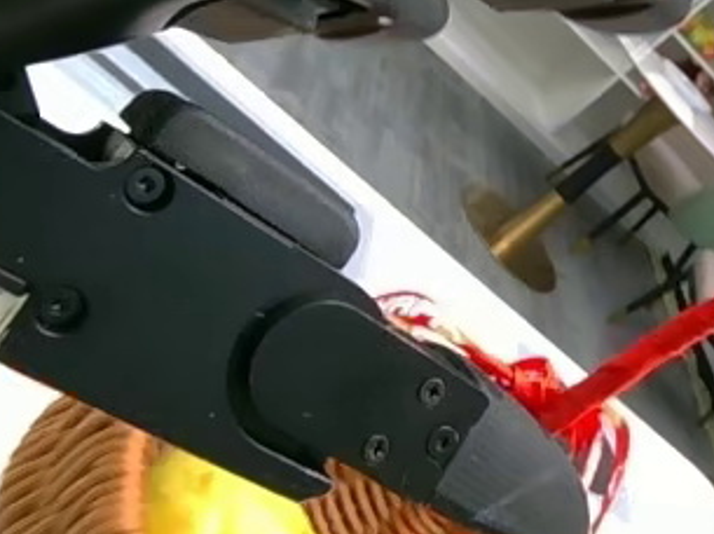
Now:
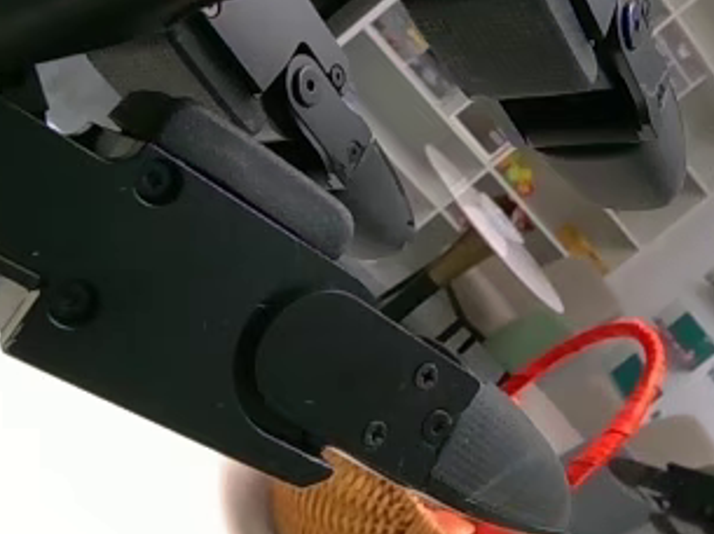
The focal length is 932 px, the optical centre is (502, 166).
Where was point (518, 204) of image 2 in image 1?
[703, 68]
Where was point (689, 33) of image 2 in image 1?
out of view
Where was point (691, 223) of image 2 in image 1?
out of view
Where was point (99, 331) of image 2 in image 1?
on the gripper
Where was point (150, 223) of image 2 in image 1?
on the gripper
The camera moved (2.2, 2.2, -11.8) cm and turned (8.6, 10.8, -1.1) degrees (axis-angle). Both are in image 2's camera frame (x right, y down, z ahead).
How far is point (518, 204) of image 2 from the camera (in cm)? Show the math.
Match in image 1: (703, 68)
Lens distortion: small
Corrected for the turn = (703, 68) rotated by (-8.6, -10.8, 1.1) degrees = (524, 211)
Disparity in y = 211 - 204 = 7 px, too small to triangulate
Depth by eye ≈ 383.4 cm
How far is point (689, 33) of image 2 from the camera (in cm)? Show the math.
Match in image 1: out of view, so can't triangulate
Depth by eye ≈ 377.4 cm
